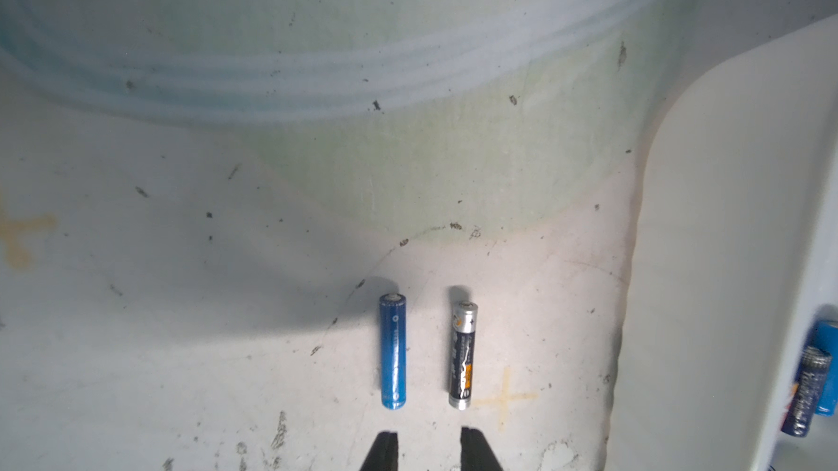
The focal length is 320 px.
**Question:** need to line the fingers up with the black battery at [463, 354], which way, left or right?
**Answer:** Right

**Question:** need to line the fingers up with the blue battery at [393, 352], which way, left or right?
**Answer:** Left

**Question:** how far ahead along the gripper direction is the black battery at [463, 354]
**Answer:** About 3.4 centimeters

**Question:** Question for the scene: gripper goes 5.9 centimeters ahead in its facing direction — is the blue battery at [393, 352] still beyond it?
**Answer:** No

